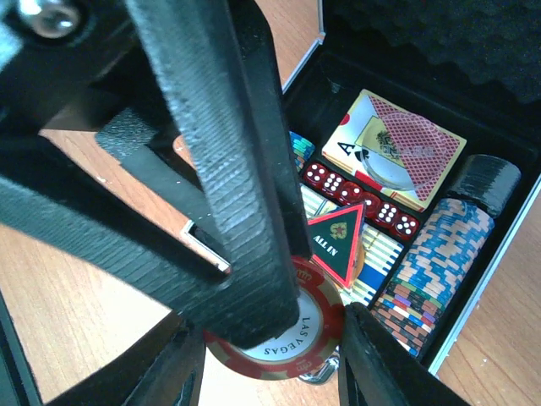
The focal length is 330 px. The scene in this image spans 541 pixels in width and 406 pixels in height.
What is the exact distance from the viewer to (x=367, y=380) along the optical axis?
0.064 meters

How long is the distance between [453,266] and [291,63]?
0.752 ft

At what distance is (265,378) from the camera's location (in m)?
0.093

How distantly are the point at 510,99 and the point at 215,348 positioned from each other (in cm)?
26.6

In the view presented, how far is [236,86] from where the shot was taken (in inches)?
1.96

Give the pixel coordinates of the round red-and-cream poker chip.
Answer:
(286,339)

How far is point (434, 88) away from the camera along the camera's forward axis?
0.254m

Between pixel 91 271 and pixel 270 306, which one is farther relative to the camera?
pixel 91 271

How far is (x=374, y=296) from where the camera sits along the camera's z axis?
0.235 meters

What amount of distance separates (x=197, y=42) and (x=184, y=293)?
43 millimetres

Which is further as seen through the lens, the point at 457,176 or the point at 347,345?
the point at 457,176

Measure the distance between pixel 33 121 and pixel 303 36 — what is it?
31.4cm

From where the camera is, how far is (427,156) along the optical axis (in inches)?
9.76

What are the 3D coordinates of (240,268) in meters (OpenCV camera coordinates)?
(-0.005, 0.012, 0.060)

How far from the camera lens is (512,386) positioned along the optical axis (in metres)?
0.234

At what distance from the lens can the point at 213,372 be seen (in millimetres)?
266

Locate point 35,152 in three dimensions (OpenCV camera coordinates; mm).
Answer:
(-46, -9, 63)
